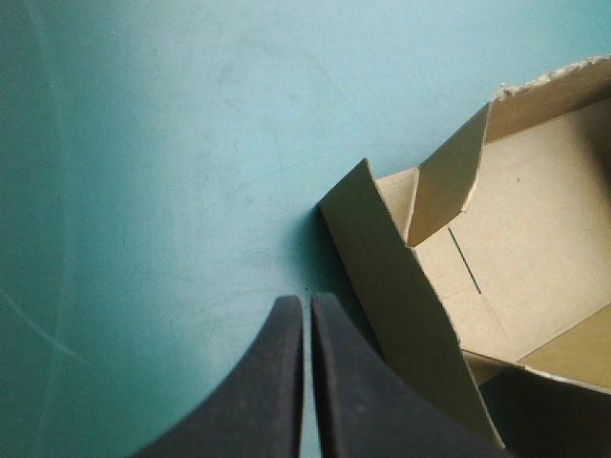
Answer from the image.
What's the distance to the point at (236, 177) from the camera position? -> Approximately 37.4 cm.
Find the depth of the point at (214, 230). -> Approximately 35.4 cm.
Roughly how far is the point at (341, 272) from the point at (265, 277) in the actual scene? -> Approximately 6.1 cm.
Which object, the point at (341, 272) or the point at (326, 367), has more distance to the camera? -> The point at (341, 272).
